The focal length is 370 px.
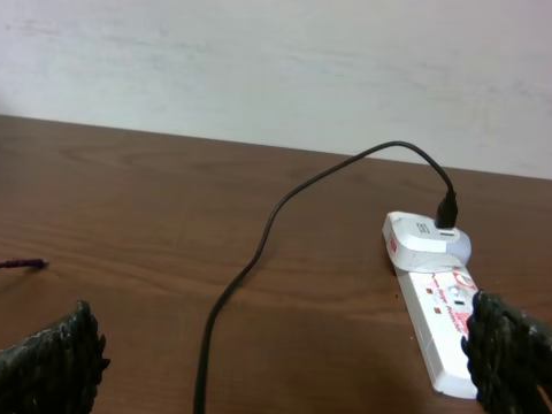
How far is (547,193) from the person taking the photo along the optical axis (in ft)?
1.824

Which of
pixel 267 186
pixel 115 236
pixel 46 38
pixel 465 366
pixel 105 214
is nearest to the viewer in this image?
pixel 465 366

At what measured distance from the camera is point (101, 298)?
0.314 metres

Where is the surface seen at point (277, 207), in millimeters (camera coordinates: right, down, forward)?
(2, 1, 437)

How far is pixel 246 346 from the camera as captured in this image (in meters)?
0.286

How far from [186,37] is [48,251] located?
13.99 inches

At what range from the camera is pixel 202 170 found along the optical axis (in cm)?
52.3

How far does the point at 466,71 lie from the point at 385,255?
0.333 meters

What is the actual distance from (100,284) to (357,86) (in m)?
0.442

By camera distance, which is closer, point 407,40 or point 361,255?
point 361,255

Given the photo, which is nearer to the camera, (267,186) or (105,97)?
(267,186)

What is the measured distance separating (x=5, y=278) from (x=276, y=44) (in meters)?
0.439

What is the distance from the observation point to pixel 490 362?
0.263ft

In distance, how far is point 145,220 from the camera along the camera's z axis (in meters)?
0.413

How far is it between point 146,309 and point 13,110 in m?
0.522

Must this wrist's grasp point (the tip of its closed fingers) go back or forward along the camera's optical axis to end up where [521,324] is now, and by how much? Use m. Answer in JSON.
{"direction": "back", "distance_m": 0.019}

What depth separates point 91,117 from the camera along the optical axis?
62.0cm

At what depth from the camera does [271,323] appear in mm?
307

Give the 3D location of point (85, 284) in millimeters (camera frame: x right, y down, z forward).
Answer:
(-167, 68, 326)

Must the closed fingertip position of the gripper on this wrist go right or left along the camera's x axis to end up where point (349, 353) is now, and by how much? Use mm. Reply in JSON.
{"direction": "right", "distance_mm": 57}

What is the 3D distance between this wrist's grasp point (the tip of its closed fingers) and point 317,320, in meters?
0.230

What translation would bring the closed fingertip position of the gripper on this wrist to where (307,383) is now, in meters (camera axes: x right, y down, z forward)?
(0.023, 0.091, 0.169)

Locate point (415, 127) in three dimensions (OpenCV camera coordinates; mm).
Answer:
(223, -127, 592)

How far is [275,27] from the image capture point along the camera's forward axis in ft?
1.728

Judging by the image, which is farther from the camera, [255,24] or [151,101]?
[151,101]

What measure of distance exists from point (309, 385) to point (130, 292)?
170 mm

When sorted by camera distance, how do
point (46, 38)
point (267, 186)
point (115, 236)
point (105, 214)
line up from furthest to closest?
point (46, 38)
point (267, 186)
point (105, 214)
point (115, 236)
